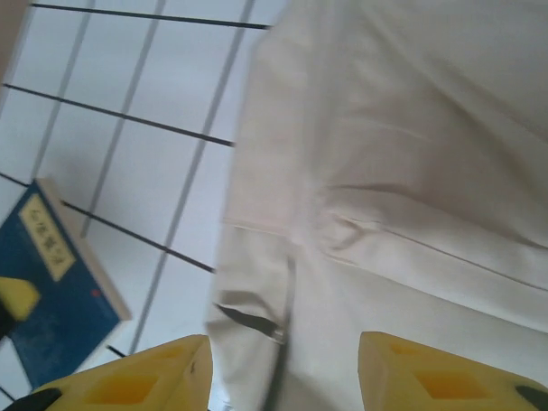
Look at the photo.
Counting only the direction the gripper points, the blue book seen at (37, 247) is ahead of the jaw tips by 23.0 cm.
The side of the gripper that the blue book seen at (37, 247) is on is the left.
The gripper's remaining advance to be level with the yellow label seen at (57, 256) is 21.6 cm.
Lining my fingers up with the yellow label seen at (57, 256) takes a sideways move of 21.1 cm left.
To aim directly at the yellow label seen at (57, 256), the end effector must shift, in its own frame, down.
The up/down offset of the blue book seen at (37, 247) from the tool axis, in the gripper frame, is 10.7 cm down.
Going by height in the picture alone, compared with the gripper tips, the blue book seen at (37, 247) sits higher.
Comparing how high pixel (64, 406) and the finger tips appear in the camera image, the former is lower.
